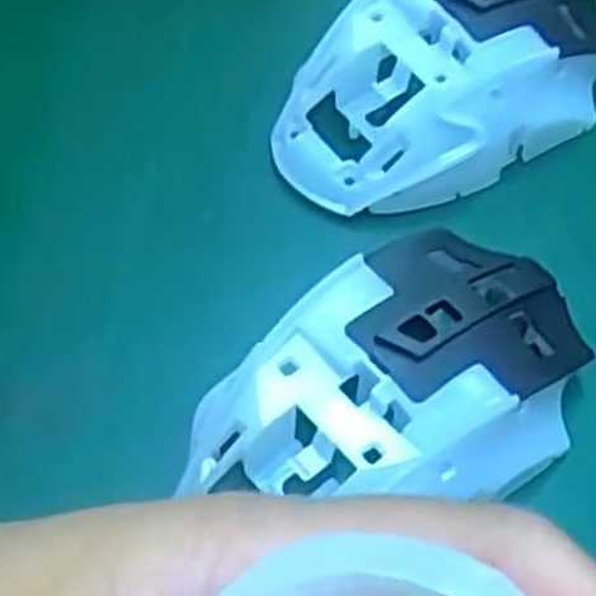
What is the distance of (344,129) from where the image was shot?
0.30m

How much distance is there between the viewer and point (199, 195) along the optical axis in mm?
298

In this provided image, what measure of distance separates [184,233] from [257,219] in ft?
0.07

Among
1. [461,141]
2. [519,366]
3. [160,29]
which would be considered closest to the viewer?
[519,366]

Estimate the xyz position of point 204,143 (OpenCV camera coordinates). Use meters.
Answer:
(-0.029, -0.048, 0.311)

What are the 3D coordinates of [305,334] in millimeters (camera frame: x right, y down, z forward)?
(2, 9, 232)

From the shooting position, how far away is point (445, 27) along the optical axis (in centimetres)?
28.1

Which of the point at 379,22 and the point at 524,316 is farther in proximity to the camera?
the point at 379,22

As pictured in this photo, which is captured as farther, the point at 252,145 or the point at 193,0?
the point at 193,0

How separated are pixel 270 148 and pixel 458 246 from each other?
0.221 feet

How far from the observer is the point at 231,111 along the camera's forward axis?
1.035 feet

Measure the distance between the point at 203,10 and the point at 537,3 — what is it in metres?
0.11

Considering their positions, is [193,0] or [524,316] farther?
[193,0]

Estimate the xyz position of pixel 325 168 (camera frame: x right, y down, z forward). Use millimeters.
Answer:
(8, -37, 285)

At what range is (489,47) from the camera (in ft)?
0.92

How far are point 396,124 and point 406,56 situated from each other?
23 millimetres

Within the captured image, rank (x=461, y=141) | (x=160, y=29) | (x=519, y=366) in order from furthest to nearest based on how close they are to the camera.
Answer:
1. (x=160, y=29)
2. (x=461, y=141)
3. (x=519, y=366)

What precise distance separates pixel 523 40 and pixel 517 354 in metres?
0.10

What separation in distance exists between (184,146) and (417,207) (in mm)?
76

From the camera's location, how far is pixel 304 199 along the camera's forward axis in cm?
28.9

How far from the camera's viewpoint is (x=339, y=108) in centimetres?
29.3

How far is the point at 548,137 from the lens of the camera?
0.30 metres

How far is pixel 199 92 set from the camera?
0.32 meters
